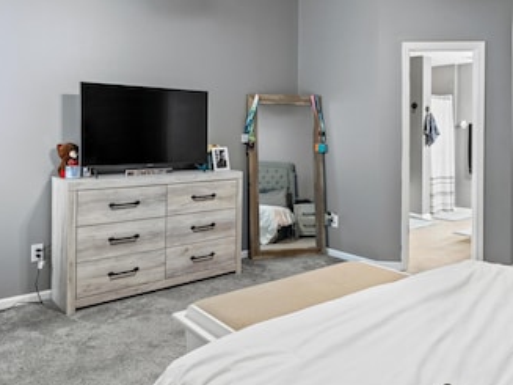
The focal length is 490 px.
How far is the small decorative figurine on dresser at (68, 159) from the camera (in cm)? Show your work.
Endpoints: (63, 142), (64, 177)
Actual size ≈ 25.1 cm
Size in the image = sqrt((64 - 63)^2 + (177 - 142)^2) = 35 px
Depth = focal length * actual size / size in the image = 490 * 25.1 / 35 = 351.4 cm
